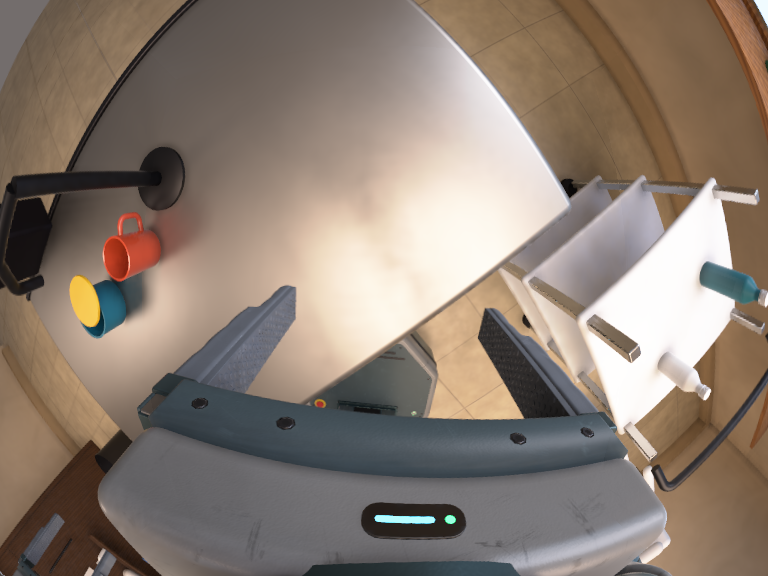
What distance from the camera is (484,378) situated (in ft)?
4.914

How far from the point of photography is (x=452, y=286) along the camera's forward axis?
49.9 centimetres

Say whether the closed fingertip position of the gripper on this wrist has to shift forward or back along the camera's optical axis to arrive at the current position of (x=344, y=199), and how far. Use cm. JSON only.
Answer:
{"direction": "forward", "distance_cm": 25.2}

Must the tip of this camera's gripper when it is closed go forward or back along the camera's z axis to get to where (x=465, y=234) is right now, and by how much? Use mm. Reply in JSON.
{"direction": "forward", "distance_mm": 266}

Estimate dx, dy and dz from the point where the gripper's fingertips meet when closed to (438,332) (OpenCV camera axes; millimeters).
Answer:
(251, 191, 1212)

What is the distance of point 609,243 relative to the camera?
783 millimetres

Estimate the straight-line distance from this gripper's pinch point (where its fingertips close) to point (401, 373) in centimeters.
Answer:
103.4

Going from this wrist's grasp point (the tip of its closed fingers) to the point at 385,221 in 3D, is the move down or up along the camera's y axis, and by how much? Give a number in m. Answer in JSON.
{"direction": "up", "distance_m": 0.120}

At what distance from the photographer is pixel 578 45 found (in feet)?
3.224

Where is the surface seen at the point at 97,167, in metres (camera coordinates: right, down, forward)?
(-0.619, -0.260, 0.425)

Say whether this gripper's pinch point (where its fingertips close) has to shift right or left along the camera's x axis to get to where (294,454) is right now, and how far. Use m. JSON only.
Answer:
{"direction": "left", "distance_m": 0.023}

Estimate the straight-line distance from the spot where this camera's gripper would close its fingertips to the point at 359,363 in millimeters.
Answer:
359

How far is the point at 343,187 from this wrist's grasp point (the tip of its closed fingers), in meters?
0.308

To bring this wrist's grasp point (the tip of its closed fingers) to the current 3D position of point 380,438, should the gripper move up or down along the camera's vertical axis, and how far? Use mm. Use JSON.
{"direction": "down", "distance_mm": 18}

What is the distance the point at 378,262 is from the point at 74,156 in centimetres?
75.5

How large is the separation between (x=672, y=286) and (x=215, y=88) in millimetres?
1044

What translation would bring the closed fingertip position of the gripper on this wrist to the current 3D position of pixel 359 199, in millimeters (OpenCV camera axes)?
(-42, -153, 252)

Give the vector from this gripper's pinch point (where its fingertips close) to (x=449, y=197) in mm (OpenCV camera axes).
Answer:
(98, -158, 250)

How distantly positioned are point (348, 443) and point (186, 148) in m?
0.572

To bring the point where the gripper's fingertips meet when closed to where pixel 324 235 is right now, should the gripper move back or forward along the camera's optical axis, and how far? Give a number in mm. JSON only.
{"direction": "forward", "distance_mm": 268}
